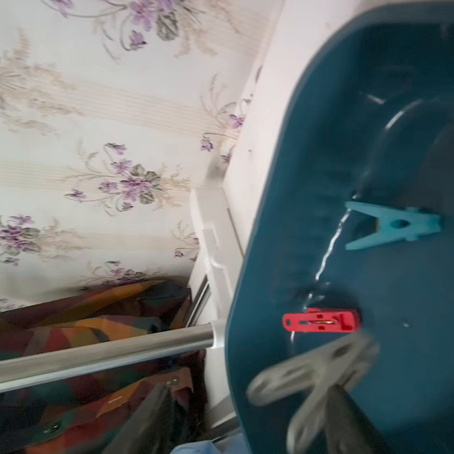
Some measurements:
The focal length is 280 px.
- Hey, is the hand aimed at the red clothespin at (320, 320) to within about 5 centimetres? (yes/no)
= No
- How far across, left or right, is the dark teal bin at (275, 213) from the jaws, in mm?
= right 19
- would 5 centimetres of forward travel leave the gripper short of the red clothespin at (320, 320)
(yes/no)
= Yes
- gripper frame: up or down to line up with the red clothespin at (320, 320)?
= down
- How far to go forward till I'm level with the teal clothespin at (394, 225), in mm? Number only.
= 77
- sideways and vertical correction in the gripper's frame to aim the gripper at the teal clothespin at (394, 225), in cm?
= right 8.0; up 2.9
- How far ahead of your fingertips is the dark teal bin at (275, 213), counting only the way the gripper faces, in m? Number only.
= 0.115
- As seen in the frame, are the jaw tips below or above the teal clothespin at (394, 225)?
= Below
